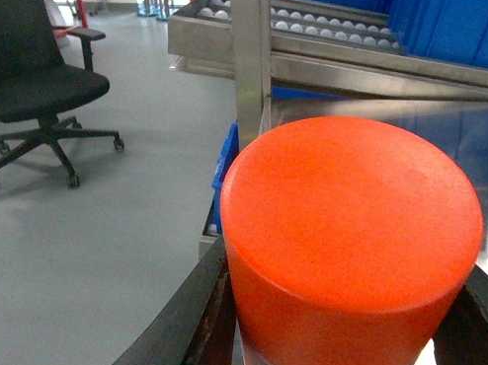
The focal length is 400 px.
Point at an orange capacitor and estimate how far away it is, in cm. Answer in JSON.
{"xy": [352, 220], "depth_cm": 6.5}
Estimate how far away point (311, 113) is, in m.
0.68
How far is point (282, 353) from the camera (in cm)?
7.3
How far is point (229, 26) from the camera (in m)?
0.74
